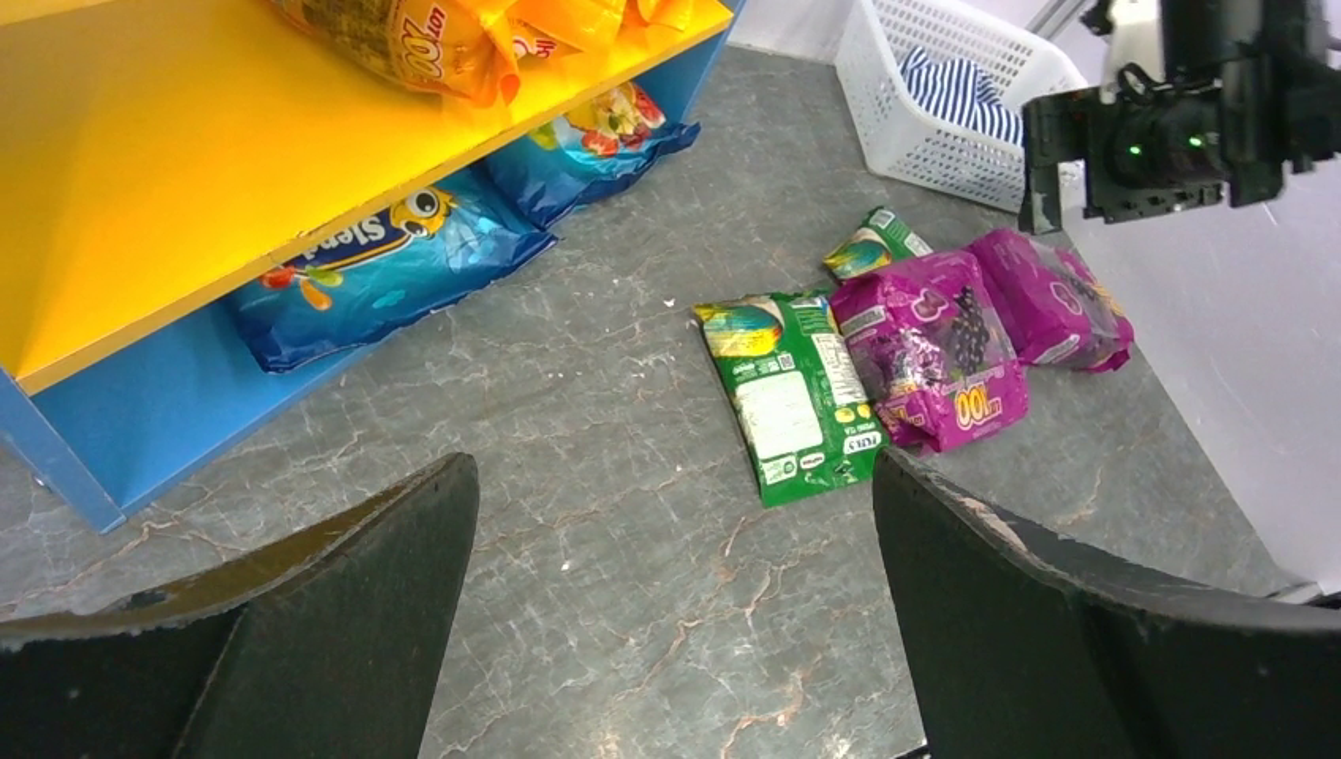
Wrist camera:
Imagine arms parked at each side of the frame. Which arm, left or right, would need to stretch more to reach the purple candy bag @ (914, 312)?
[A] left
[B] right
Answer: A
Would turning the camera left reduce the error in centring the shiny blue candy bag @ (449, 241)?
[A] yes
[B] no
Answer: A
